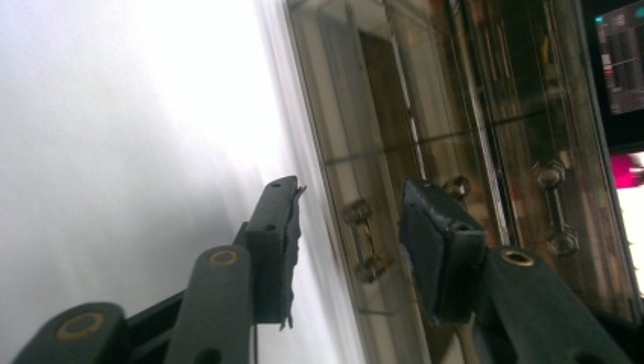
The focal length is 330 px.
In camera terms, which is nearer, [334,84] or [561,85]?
[561,85]

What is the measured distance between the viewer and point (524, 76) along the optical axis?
12.5cm

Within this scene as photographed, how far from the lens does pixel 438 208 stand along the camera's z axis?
80 millimetres

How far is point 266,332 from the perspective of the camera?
103 millimetres

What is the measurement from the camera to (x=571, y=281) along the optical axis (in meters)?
0.113

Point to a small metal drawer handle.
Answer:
(363, 243)

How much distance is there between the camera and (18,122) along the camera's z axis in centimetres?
7.1

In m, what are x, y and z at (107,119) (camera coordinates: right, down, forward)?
(-0.055, -0.017, 0.085)

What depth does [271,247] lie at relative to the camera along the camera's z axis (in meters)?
0.065

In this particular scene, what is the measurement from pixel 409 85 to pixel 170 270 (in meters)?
0.123

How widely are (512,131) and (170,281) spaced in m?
0.133

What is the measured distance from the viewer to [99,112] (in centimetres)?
8.3

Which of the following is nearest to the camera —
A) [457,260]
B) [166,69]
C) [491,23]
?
[457,260]

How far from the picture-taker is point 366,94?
0.529 ft

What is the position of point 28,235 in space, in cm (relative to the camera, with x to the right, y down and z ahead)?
(-6.2, 1.1, 7.0)

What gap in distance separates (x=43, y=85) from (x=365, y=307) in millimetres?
148

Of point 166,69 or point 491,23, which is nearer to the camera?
point 166,69

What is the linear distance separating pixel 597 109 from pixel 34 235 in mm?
169
